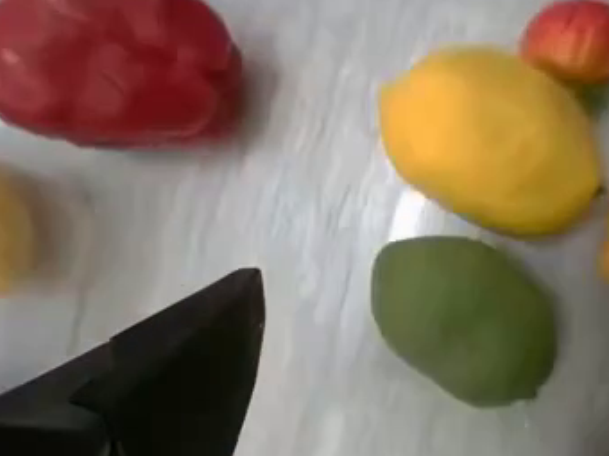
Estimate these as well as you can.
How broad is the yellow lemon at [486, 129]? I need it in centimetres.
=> 6.6cm
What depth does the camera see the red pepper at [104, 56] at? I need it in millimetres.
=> 174mm
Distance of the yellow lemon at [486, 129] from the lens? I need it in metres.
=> 0.157m
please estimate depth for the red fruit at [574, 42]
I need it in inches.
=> 6.8in
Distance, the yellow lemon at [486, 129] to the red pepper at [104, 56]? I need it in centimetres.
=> 11.6cm
